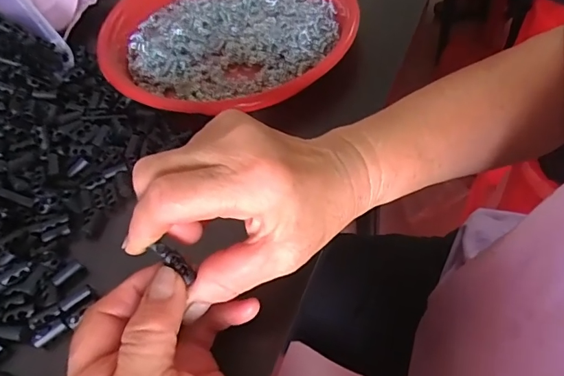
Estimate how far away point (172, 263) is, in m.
0.221
